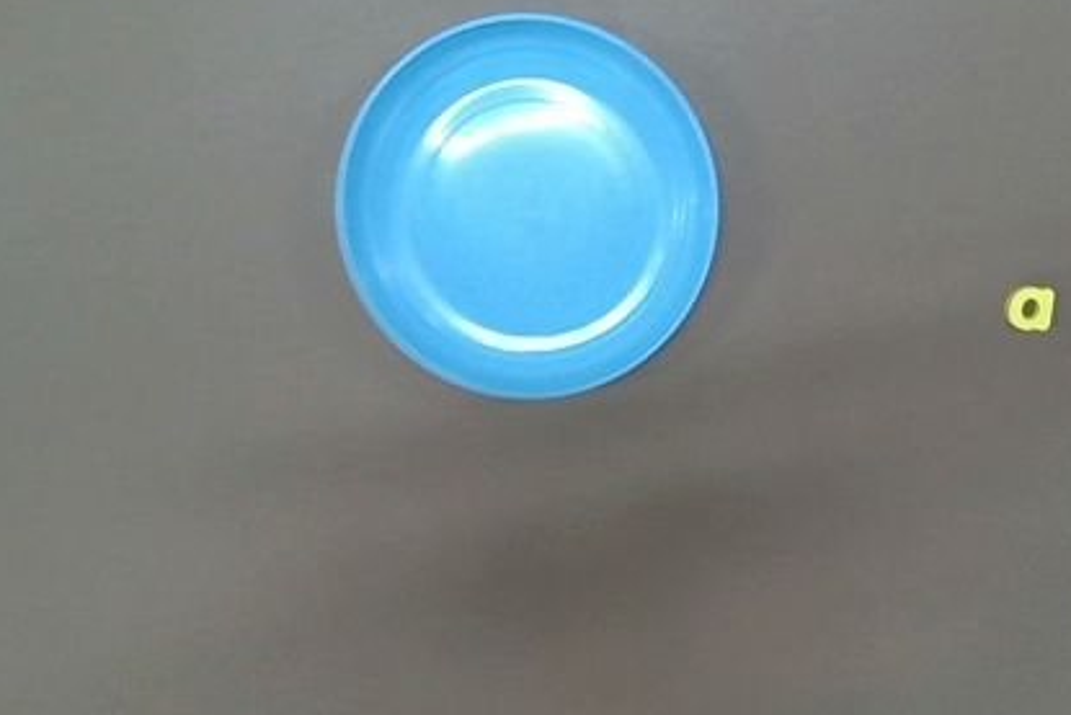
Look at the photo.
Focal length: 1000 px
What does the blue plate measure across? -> 19.7 centimeters.
